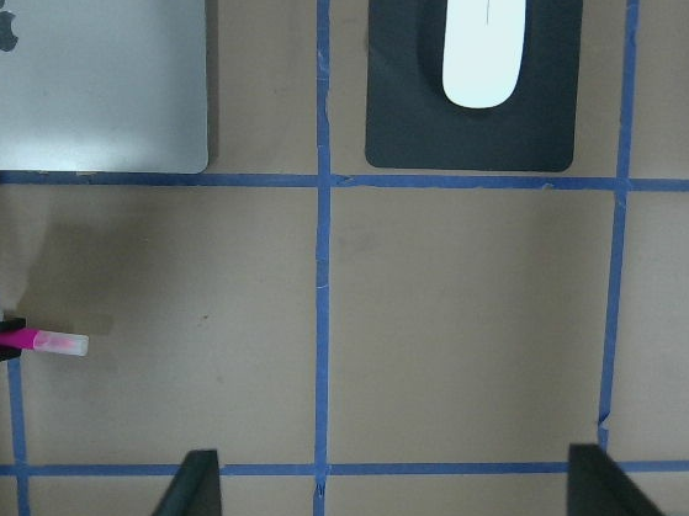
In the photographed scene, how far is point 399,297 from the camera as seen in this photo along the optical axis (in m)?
0.465

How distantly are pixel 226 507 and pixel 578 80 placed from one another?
45.3 centimetres

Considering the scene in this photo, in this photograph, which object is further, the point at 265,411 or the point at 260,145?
the point at 265,411

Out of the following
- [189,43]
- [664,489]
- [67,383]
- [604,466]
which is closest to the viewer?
[604,466]

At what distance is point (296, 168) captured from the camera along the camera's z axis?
44.7 cm

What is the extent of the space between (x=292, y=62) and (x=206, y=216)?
136mm

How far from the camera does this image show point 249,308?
46.3 cm

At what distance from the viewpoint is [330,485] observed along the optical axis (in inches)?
19.17

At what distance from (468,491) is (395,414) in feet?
0.314

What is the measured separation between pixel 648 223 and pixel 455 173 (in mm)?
164

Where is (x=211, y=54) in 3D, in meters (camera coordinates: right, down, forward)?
(-0.100, -0.154, 0.432)

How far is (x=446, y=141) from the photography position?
1.469 ft

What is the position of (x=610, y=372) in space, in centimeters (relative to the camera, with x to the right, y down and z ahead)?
(22.4, 9.6, 48.1)

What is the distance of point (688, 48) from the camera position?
0.445m

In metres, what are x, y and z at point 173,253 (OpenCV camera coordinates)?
(-0.135, -0.004, 0.454)

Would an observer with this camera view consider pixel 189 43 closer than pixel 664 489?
Yes

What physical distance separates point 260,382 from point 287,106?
0.223 m

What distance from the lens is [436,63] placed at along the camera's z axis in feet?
1.441

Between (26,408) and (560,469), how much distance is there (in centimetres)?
44.9

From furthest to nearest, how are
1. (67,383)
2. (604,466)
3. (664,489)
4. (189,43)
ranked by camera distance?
(664,489), (67,383), (189,43), (604,466)

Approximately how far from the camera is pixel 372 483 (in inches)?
19.22

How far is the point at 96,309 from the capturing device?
45.8cm

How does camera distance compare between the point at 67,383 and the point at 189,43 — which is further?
the point at 67,383
